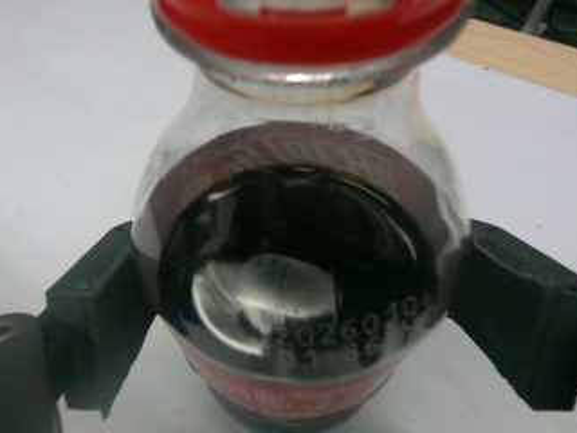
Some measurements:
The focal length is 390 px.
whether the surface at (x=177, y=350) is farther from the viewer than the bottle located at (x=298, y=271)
yes

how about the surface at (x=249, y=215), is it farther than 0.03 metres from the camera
yes

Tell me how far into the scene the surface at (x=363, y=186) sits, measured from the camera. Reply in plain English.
The surface at (x=363, y=186) appears at a camera distance of 6.8 centimetres.

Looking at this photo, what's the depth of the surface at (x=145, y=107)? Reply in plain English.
The z-distance from the camera to the surface at (x=145, y=107) is 25.1 centimetres.

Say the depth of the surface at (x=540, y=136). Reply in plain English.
From the lens, the surface at (x=540, y=136) is about 23.5 centimetres away.

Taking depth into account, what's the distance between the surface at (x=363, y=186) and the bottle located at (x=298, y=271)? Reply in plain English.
Measured point to point, the surface at (x=363, y=186) and the bottle located at (x=298, y=271) are 1.8 centimetres apart.

